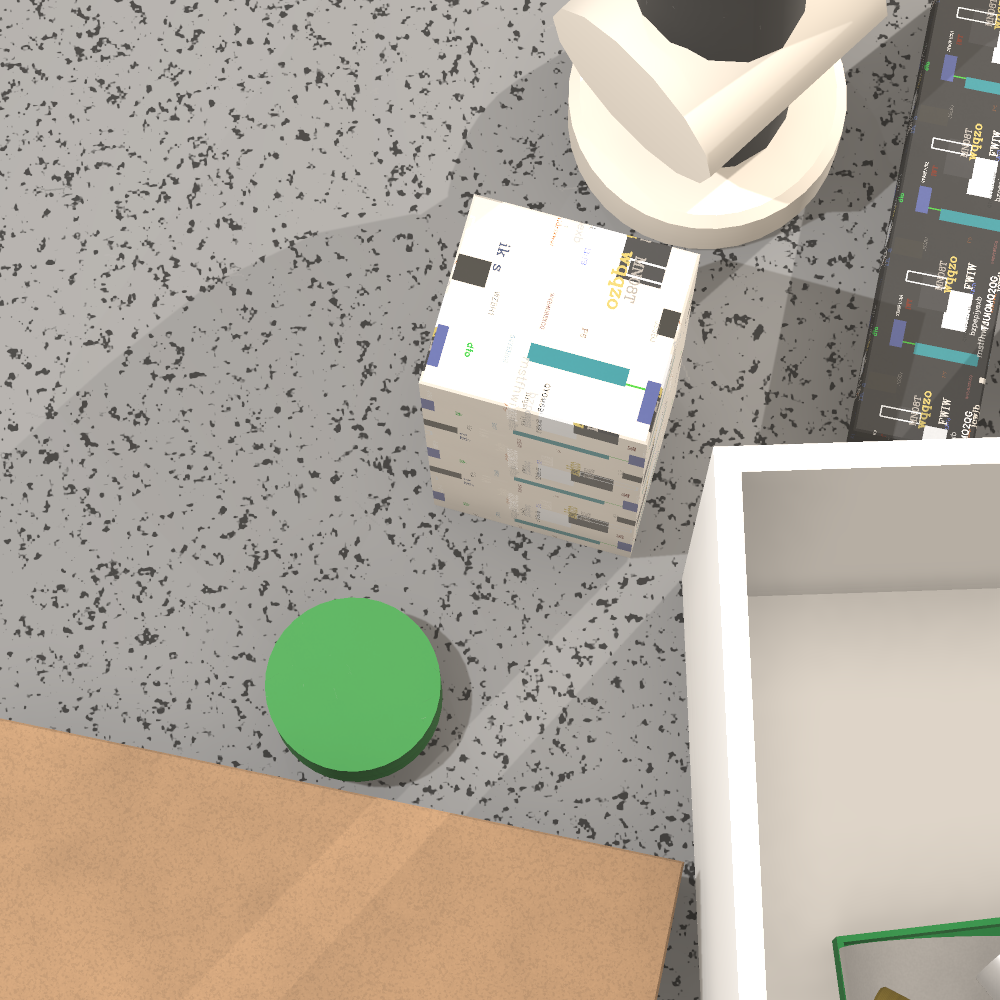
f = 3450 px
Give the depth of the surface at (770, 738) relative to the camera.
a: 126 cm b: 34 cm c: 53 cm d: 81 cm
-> a
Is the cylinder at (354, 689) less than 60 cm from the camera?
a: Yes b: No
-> b
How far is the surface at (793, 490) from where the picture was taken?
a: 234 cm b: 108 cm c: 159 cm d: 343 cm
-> b
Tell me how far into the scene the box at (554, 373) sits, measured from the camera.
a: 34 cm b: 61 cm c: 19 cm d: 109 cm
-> d
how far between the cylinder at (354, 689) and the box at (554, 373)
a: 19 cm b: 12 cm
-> a
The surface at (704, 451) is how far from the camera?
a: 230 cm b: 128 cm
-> b
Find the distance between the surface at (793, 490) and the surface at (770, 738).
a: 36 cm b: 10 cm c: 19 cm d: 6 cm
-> c
